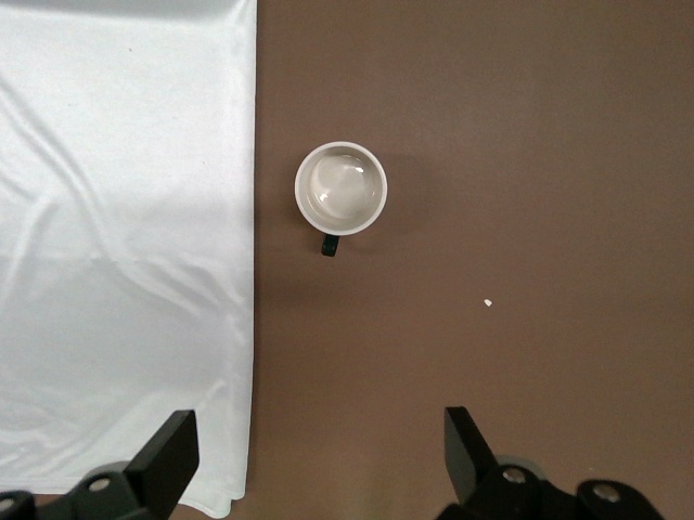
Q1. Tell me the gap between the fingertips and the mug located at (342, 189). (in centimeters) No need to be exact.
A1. 38 cm.

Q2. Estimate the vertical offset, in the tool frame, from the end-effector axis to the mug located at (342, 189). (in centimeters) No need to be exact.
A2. Up by 11 cm.

